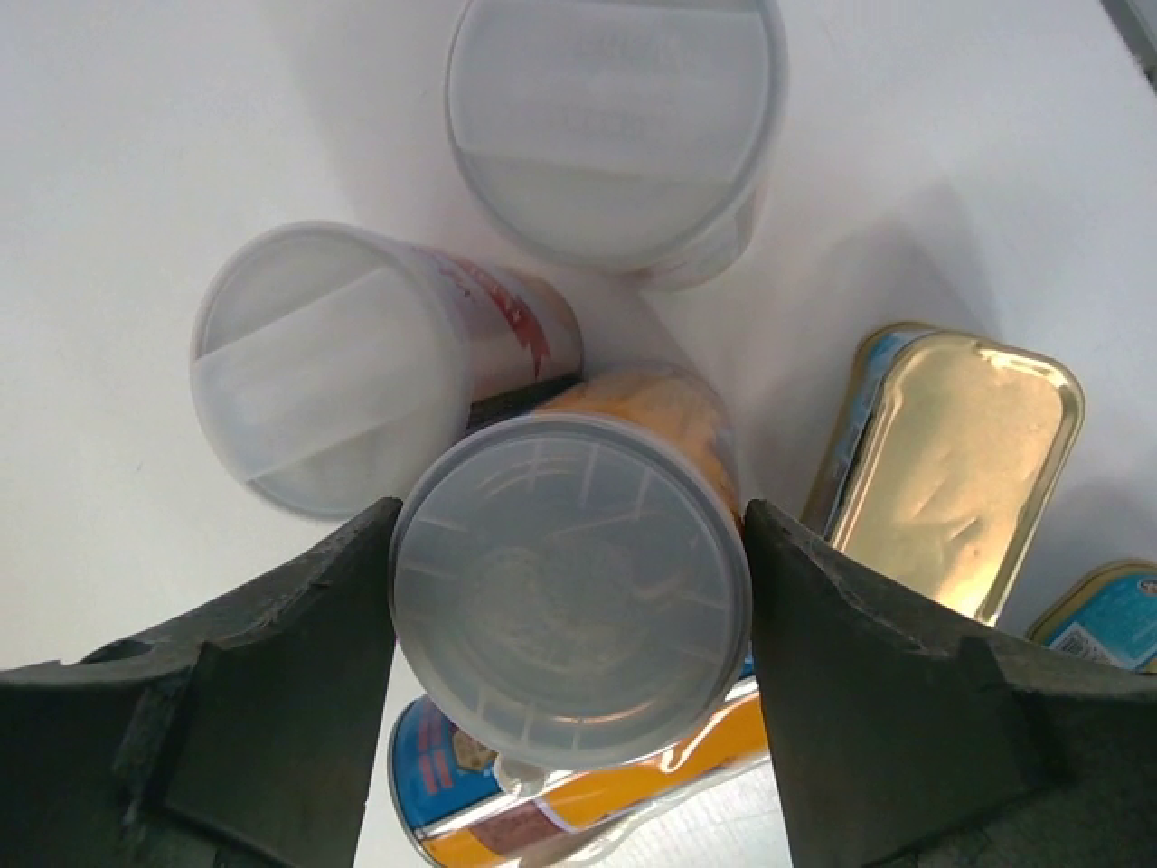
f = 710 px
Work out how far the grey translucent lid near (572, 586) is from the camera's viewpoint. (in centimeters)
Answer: about 12.2 centimetres
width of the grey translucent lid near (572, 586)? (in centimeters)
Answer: about 6.4 centimetres
